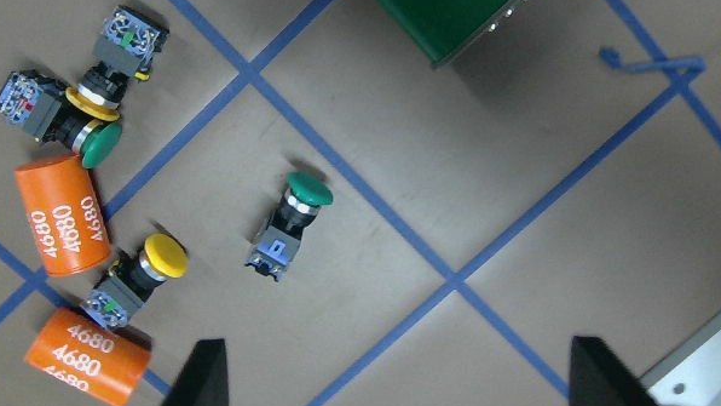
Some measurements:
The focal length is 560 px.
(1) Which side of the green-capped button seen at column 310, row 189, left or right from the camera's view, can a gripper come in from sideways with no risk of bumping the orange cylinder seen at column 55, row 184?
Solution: Right.
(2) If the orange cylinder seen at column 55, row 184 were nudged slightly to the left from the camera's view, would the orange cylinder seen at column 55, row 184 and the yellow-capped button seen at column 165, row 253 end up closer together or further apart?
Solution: Further apart.
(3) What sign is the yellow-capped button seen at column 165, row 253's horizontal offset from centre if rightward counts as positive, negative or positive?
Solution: Negative.
